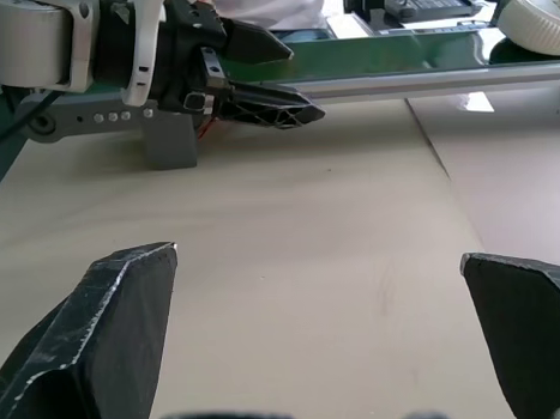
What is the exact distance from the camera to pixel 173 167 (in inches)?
16.05

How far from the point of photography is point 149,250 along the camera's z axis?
0.296 ft

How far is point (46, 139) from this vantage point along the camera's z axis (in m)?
0.36

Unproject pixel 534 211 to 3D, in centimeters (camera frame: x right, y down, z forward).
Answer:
(19.5, 0.1, 35.7)

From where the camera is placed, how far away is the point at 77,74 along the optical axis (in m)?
0.27

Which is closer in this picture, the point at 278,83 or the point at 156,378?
the point at 156,378

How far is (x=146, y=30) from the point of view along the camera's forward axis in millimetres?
263

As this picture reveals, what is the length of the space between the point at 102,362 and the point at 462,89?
38.8 cm

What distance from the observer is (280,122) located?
34.2 centimetres

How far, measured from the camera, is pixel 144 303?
3.17 inches

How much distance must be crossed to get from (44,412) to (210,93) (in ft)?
0.84

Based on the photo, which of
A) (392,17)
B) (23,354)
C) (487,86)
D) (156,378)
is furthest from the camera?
(392,17)

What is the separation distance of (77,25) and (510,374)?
0.842 ft

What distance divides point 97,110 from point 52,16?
113mm

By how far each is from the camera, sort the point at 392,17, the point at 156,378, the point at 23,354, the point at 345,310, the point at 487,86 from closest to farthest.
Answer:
the point at 23,354
the point at 156,378
the point at 345,310
the point at 487,86
the point at 392,17

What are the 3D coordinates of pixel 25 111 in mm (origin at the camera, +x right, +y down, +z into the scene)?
(-178, -68, 336)

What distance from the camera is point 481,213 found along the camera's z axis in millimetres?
355

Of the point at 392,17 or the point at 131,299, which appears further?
the point at 392,17

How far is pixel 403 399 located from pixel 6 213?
1.062 ft

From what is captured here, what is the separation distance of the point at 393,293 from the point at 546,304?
22.0 centimetres

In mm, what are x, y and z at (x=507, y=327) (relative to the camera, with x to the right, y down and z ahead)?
(42, 22, 85)

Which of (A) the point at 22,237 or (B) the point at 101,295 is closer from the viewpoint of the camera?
(B) the point at 101,295

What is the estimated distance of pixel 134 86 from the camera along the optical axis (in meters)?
0.28
